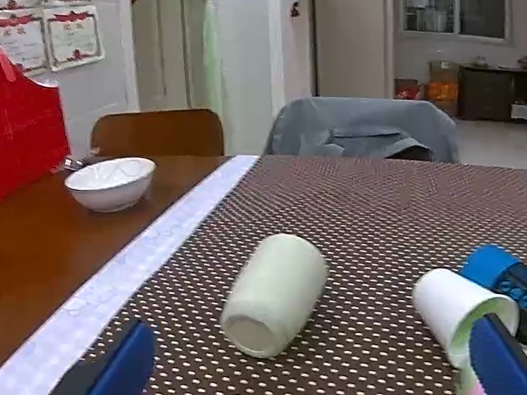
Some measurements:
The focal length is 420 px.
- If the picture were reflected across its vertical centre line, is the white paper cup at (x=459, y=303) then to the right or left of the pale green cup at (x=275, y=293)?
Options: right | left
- left
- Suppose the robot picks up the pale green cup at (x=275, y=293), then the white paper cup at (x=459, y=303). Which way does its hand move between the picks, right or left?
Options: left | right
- right
